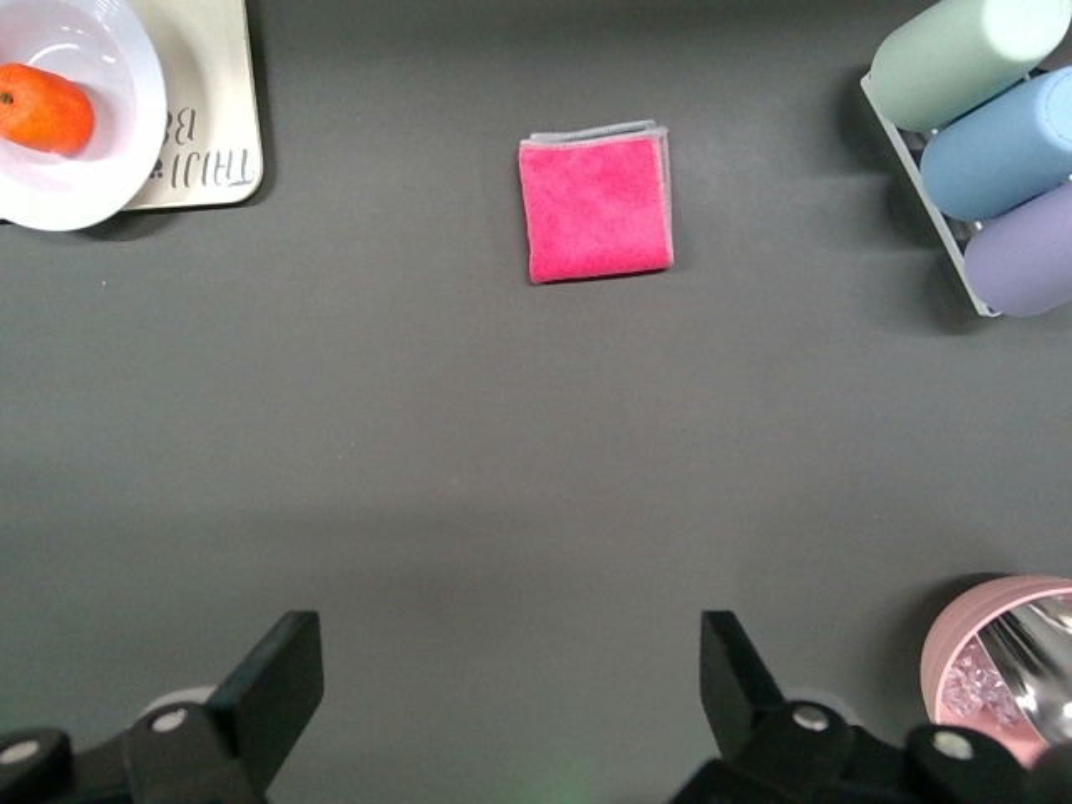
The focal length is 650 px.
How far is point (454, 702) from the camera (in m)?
0.64
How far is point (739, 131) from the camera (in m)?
0.53
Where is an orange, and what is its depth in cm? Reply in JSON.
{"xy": [44, 106], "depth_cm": 52.9}
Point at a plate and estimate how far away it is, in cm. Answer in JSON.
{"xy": [89, 188], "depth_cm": 59.2}
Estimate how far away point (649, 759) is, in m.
0.63
